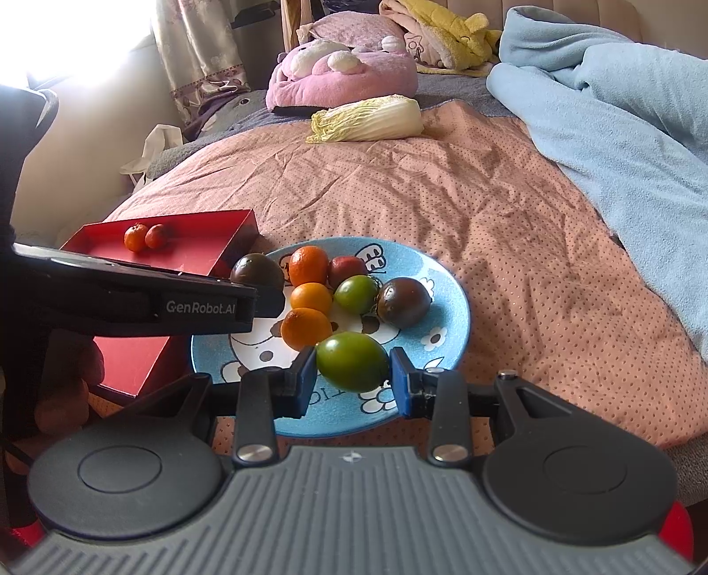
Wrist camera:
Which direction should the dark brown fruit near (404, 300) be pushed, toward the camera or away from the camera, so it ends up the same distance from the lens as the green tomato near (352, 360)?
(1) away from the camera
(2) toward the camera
2
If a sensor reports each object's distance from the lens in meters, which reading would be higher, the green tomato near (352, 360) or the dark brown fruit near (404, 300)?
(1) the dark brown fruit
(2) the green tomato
1
